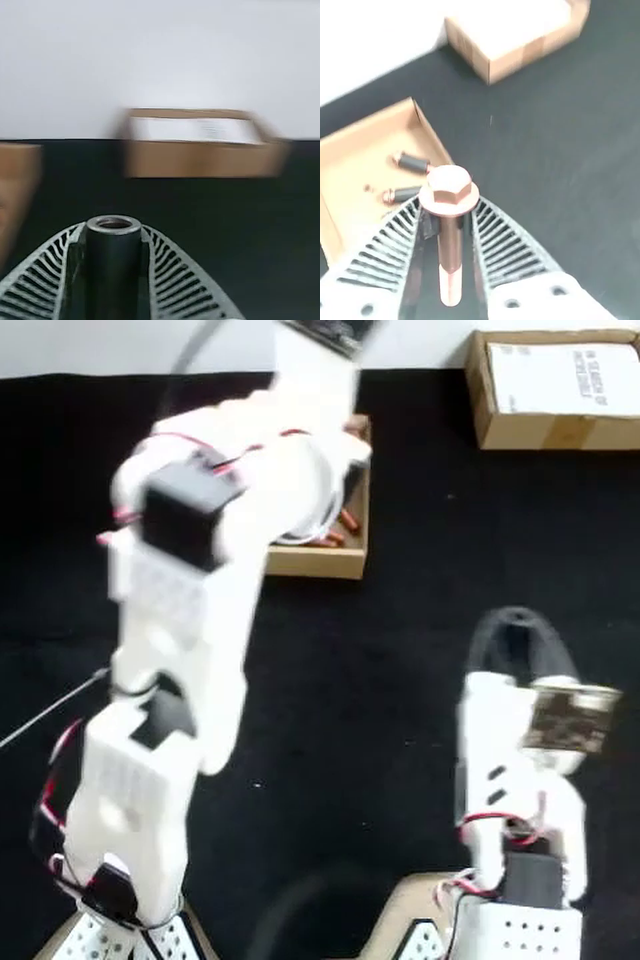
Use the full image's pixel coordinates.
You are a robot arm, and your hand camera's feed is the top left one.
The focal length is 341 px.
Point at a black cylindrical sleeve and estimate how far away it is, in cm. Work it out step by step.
Location: (113, 278)
Endpoints: (84, 271), (138, 274)
Apparent size = √((138 - 84)² + (274 - 271)²) = 54 px
Physical size ≈ 2.0 cm
Distance = focal length · physical size / apparent size = 341 · 2.0 / 54 = 12.6 cm
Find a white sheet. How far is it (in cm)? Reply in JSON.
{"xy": [197, 129], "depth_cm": 46.2}
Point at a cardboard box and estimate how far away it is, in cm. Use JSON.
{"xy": [200, 159], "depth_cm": 41.6}
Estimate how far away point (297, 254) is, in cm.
32.5
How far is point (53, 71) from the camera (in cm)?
45.8
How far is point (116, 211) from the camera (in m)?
0.364
